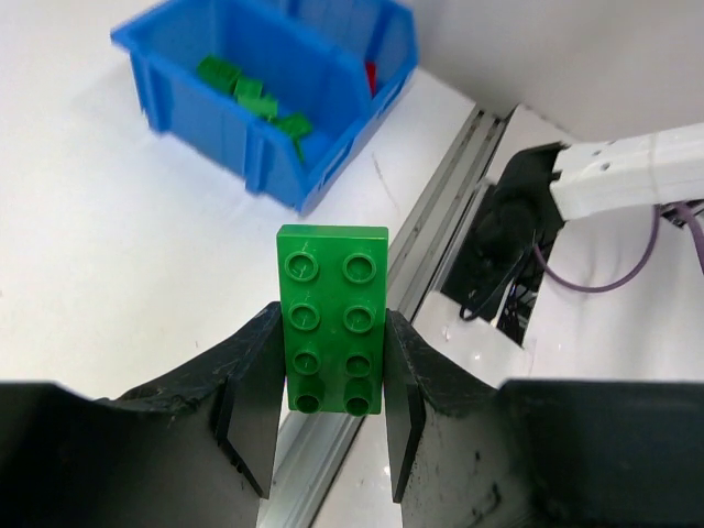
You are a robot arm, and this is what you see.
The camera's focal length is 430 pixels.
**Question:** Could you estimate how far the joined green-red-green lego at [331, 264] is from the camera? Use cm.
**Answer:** about 12.0 centimeters

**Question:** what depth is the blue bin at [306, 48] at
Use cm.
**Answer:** about 48.5 centimeters

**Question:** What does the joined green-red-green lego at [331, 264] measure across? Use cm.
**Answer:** about 3.0 centimeters

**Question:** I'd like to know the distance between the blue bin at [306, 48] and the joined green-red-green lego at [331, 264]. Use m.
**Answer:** about 0.443 meters

